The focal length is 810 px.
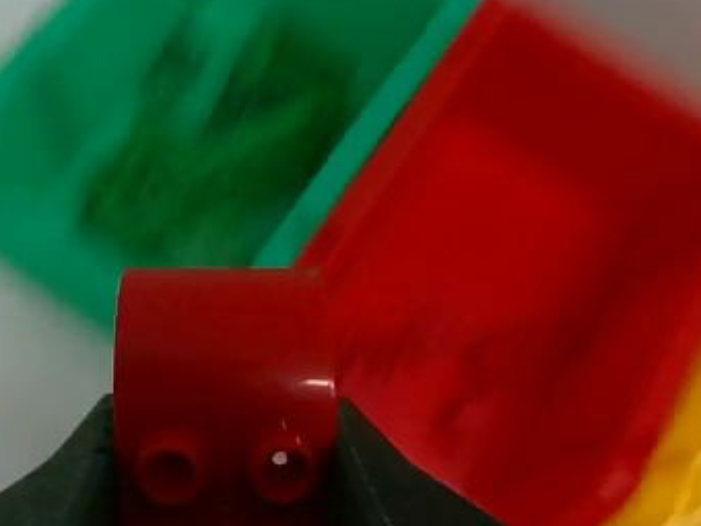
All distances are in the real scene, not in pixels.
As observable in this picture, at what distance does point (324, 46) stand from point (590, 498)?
0.21m

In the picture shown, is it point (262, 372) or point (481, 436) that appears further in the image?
point (481, 436)

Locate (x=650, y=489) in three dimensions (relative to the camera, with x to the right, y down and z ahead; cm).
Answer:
(8.7, 6.7, 24.8)

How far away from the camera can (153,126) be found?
0.33m

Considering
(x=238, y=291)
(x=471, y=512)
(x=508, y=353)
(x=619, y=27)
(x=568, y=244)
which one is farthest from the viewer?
(x=619, y=27)

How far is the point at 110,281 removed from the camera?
0.27 metres

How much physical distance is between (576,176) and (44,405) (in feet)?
0.76

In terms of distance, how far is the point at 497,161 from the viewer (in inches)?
14.33

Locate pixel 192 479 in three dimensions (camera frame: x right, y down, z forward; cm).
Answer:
(-2.2, 3.0, 11.0)

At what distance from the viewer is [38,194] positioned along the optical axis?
0.30 metres

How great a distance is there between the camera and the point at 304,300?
121 mm

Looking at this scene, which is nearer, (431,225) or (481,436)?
(481,436)

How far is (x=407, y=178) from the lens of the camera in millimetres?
354

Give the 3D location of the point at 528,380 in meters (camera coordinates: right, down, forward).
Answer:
(0.069, 0.046, 0.330)

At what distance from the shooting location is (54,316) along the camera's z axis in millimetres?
312

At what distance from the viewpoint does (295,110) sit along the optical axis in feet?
1.10

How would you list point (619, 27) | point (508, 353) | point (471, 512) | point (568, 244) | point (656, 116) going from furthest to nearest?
point (619, 27), point (568, 244), point (508, 353), point (656, 116), point (471, 512)

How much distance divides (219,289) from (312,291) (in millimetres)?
14

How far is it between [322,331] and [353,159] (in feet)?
0.53

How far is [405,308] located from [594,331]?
0.07 metres

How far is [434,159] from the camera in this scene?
362 millimetres

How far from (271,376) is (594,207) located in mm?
269

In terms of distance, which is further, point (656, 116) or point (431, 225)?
point (431, 225)
